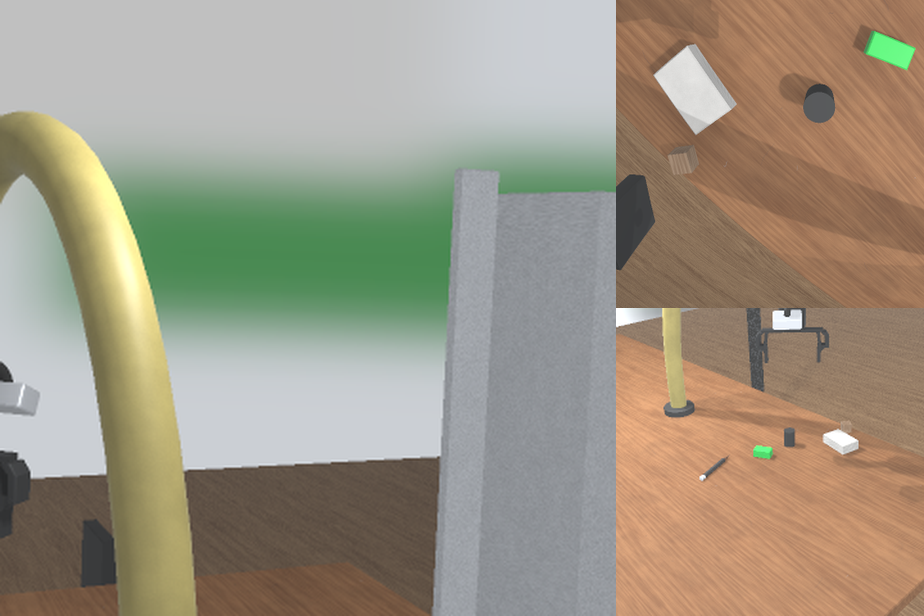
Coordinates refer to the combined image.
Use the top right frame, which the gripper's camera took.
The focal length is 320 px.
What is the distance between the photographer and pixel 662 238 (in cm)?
146.2

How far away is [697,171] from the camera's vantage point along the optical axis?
373 mm

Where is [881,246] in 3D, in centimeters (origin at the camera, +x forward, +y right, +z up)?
(37.8, 13.8, -11.9)

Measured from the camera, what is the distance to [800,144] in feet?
1.117

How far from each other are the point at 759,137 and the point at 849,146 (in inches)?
3.81

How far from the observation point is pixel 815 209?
1.212 feet

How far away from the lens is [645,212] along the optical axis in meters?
0.117

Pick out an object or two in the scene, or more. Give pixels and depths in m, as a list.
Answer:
- cylinder (819,103): 0.279 m
- cube (683,160): 0.343 m
- block (888,50): 0.269 m

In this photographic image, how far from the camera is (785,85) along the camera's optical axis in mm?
319

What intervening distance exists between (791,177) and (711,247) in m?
1.189

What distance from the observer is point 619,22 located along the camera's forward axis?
0.317 metres

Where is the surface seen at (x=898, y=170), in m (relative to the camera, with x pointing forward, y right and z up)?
(0.335, 0.141, -0.018)

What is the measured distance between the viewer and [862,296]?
418mm
